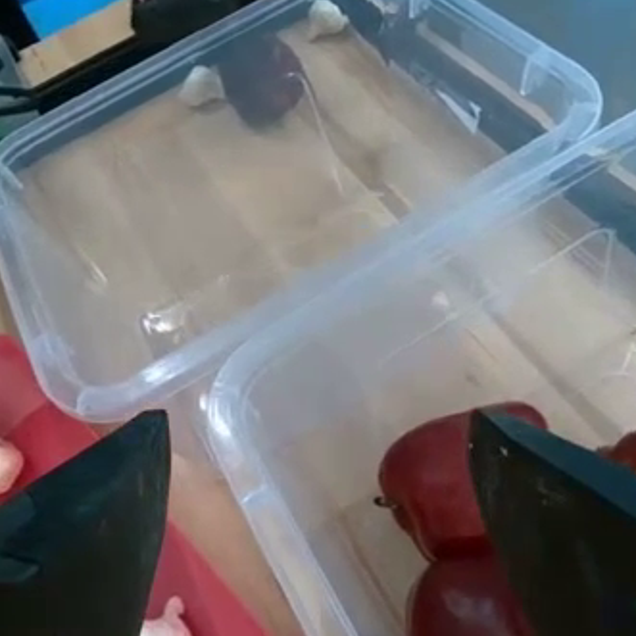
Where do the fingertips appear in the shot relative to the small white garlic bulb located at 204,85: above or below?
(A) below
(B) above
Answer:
A
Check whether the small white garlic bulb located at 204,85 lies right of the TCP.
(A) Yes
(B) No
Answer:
B
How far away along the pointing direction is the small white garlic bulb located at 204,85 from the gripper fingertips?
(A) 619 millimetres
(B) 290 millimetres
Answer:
B
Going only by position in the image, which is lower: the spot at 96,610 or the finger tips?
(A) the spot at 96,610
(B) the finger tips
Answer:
A
